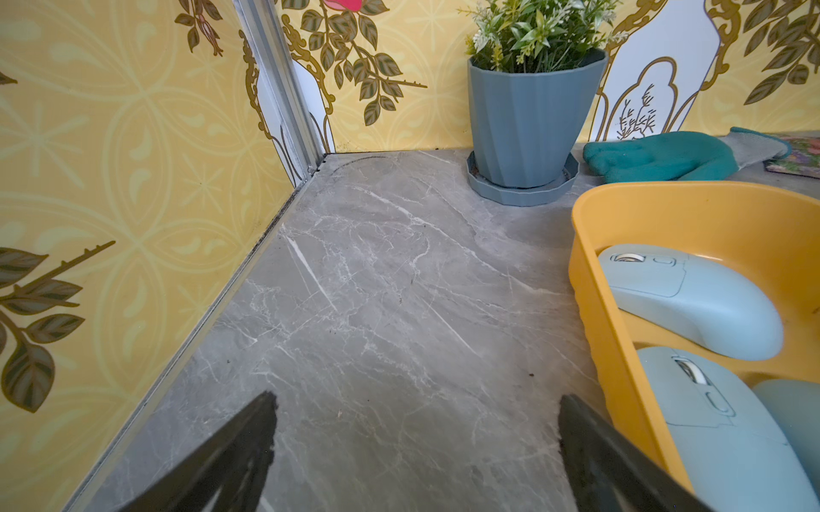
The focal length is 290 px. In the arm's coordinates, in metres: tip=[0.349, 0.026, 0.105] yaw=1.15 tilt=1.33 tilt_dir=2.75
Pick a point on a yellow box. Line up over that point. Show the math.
Yellow box: at (589, 275)
Going straight down, the gripper lands at: (432, 488)
Offset right in the picture ≈ 0.109 m
Offset up in the picture ≈ 0.089 m
Picture right, in the arm's axes = (cos(yaw), sin(yaw)) = (cos(1.15), sin(1.15)) = (0.408, 0.913)
Picture up, in the arm's axes = (-sin(yaw), cos(yaw)) = (-0.913, 0.408)
Move = offset right × picture right + offset up × picture up = 0.109 × (0.408, 0.913) + 0.089 × (-0.913, 0.408) = (-0.037, 0.136) m
Target = tip + move = (0.349, 0.026) + (-0.037, 0.136) = (0.312, 0.162) m
Distance to move = √((-0.037)² + 0.136²) = 0.141 m
Lined up before the move (within 0.02 m)? 0.141 ≥ 0.02, so no
